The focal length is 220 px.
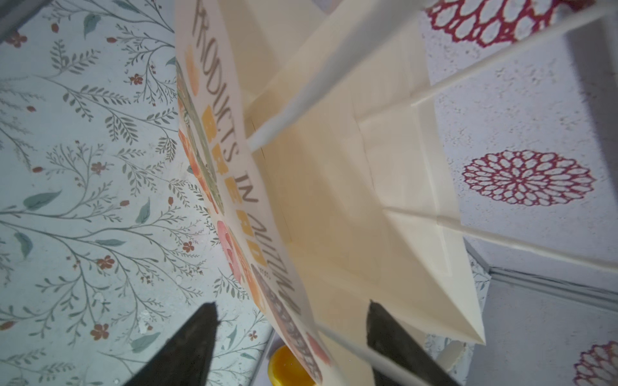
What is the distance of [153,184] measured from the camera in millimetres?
285

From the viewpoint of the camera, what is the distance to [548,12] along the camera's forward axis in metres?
0.227

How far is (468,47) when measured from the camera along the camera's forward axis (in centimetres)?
28.4

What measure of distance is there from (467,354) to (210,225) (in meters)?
0.805

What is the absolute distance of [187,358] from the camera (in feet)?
0.215

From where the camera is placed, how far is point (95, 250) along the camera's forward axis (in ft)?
0.845

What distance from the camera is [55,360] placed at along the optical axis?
0.788 ft

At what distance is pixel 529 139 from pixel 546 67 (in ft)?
0.396

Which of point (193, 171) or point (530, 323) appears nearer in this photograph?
point (193, 171)

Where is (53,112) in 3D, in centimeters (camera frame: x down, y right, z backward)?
(-8.4, -26.7, -24.3)

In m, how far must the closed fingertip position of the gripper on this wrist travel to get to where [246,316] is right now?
0.283

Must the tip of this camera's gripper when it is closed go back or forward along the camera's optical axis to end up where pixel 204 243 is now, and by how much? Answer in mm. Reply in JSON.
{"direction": "forward", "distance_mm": 217}

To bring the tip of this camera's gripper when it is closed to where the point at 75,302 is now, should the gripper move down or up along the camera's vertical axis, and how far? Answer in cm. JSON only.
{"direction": "down", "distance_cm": 6.9}

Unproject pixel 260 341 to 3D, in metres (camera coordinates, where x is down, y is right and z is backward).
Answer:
(0.224, -0.048, -0.345)

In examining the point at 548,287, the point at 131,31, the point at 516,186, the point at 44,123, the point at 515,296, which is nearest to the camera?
the point at 44,123

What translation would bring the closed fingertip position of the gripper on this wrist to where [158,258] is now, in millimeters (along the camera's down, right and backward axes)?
(32, -173, -192)

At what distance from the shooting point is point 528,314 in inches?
25.27

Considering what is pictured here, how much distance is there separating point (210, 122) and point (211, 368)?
13.97 inches

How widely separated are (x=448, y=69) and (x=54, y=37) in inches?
19.87

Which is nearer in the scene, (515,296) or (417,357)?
(417,357)

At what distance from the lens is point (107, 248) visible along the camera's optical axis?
262mm

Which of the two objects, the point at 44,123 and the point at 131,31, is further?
the point at 131,31

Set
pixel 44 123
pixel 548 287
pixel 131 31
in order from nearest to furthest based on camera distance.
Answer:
pixel 44 123 < pixel 131 31 < pixel 548 287

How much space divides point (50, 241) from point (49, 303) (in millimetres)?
64

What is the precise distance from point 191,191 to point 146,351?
0.656 ft

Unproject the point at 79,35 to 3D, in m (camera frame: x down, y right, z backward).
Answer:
(-0.172, -0.248, -0.254)

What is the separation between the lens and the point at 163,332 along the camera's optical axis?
0.287 m
